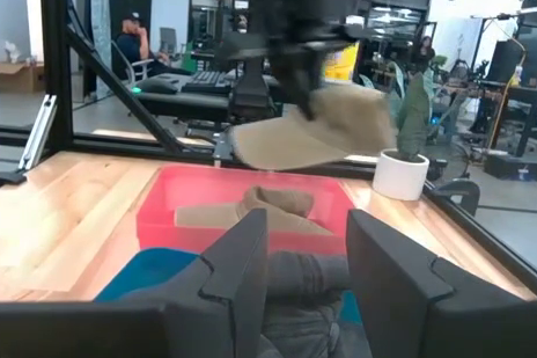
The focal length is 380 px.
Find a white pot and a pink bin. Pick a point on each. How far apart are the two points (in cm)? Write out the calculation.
White pot: pixel (398, 182), depth ~ 70.1 cm
Pink bin: pixel (190, 185), depth ~ 54.6 cm
Offset across the image ~ 35.5 cm
Depth offset = 70.1 - 54.6 = 15.5 cm
Total distance = sqrt(offset across the image**2 + depth offset**2) = sqrt(35.5**2 + 15.5**2) = 38.7 cm
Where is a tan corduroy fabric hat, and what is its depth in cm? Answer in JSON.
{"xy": [218, 218], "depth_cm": 45.0}
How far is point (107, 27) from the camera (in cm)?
499.9
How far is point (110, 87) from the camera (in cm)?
71.8
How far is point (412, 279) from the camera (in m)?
0.067
